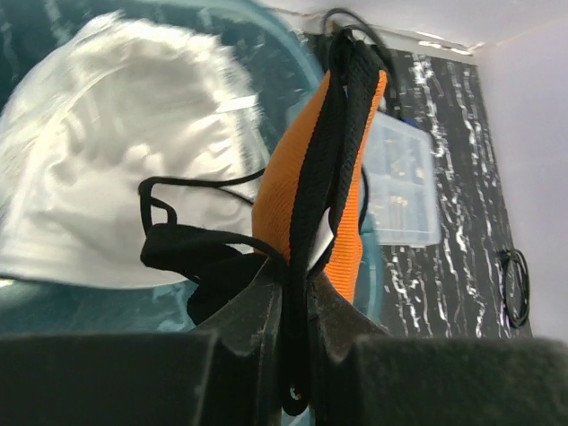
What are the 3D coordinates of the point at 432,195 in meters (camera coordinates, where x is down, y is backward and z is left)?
(-0.021, -0.448, -0.174)

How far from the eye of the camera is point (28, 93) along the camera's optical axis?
168 mm

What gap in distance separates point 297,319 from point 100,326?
6.89 inches

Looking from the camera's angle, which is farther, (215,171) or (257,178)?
(257,178)

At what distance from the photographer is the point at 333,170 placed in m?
0.117

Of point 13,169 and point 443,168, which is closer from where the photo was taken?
point 13,169

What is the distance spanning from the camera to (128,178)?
0.217 metres

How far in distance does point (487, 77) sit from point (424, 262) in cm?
50.4

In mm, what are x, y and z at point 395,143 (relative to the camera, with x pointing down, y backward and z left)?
(-73, -405, -118)

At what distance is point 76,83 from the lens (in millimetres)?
173

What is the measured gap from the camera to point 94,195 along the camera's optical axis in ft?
0.639

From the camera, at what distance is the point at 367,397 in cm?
3.1

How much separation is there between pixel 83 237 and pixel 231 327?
0.143 meters

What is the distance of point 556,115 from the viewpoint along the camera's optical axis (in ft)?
2.318

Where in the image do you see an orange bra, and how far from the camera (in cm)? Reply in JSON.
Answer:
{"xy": [327, 177], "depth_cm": 11.6}

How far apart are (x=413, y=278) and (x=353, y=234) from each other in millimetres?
375

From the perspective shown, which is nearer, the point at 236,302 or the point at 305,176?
the point at 236,302

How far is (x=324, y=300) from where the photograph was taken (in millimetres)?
96
